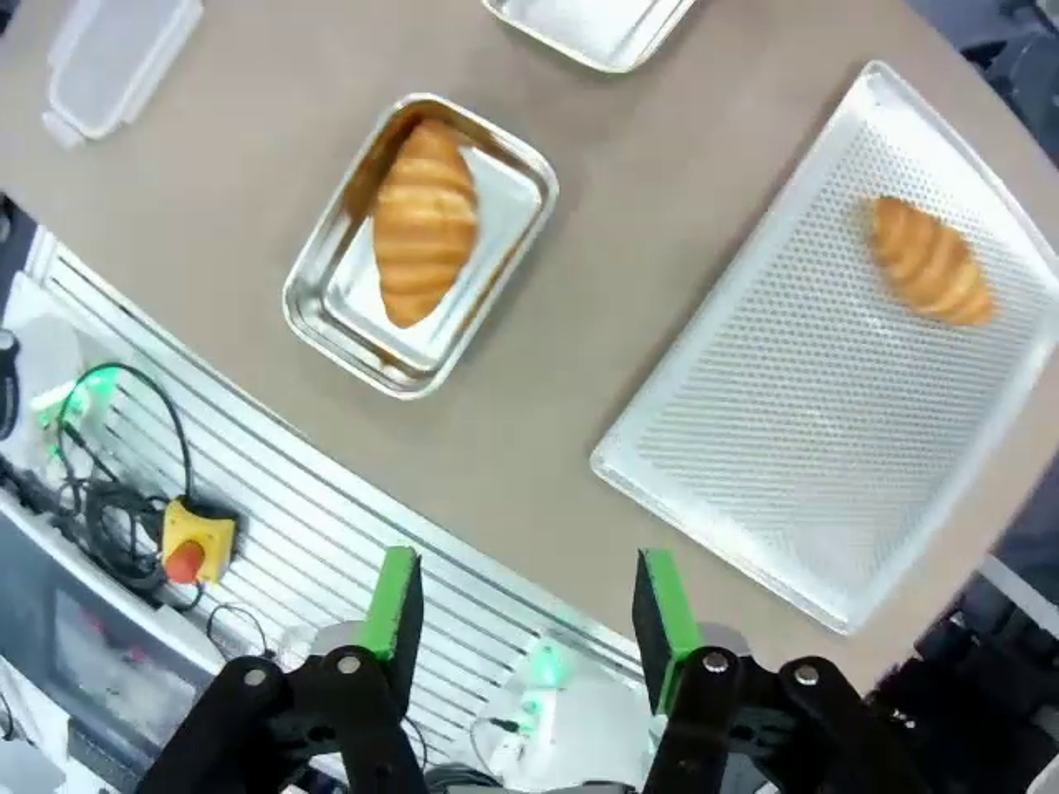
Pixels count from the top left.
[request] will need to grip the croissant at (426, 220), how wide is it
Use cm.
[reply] Somewhere near 7.1 cm.
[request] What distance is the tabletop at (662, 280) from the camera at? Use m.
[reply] About 0.424 m from the camera.
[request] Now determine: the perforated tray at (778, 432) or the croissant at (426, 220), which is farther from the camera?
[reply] The perforated tray lies farther out.
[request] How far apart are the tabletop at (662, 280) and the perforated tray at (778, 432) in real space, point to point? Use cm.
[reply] Just about 15.1 cm.
